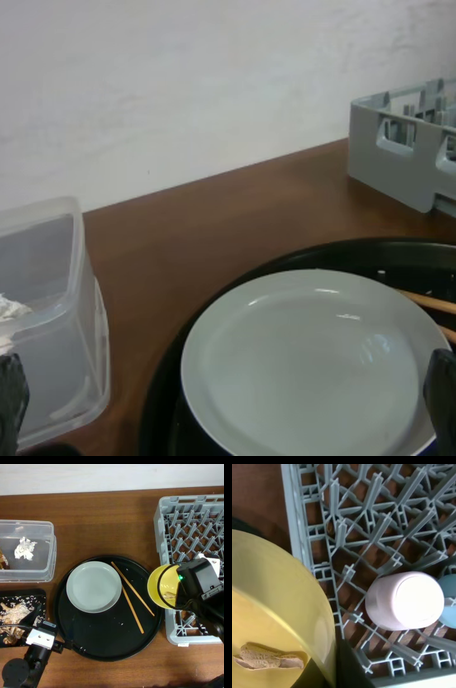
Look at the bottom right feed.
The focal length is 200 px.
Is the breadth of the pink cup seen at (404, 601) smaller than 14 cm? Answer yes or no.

Yes

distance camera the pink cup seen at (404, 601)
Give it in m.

Estimated at 0.200 m.

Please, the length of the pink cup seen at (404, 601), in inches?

Around 3.8 in, longest side.

